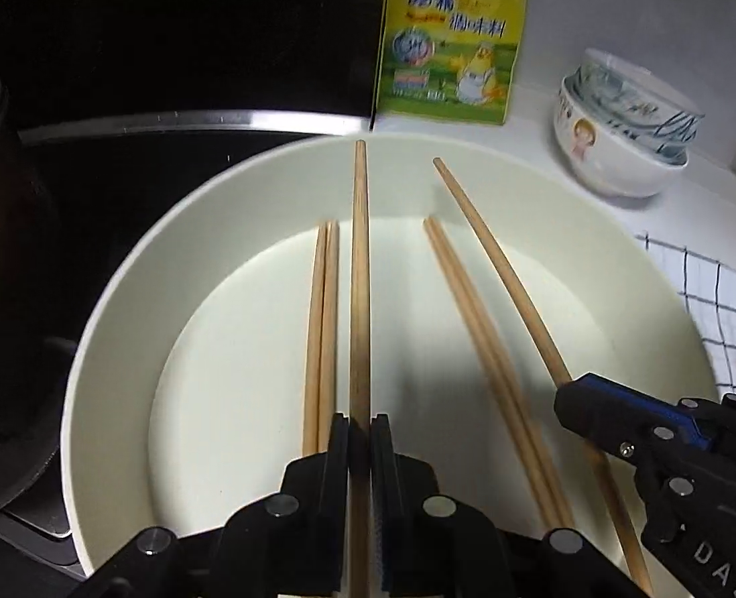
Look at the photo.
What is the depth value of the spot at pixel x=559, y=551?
Roughly 6.0 cm from the viewpoint.
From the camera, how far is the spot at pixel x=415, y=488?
I'd say 8.5 cm.
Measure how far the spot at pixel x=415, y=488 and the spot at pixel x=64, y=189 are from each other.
Close to 37.6 cm.
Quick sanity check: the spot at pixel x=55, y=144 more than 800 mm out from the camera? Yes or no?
no
